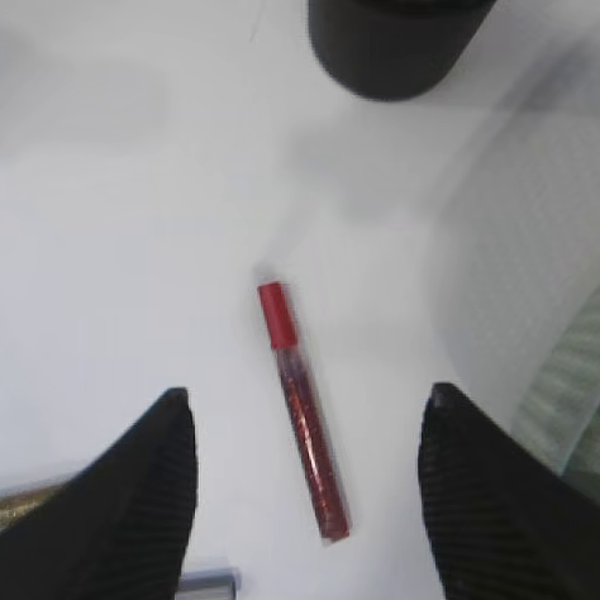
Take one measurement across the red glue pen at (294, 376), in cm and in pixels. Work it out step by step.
Real size: about 12.6 cm
Endpoints: (270, 284), (337, 539)
Size in pixels = sqrt((337 - 270)^2 + (539 - 284)^2) = 264 px
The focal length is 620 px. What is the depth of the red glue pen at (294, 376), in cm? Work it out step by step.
Distance from the camera = focal length * real size / size in pixels = 620 * 12.6 / 264 = 29.6 cm
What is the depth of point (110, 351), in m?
0.31
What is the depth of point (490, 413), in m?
0.31
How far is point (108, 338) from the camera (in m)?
0.31
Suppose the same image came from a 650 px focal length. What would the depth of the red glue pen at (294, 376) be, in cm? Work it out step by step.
Distance from the camera = focal length * real size / size in pixels = 650 * 12.6 / 264 = 31.0 cm
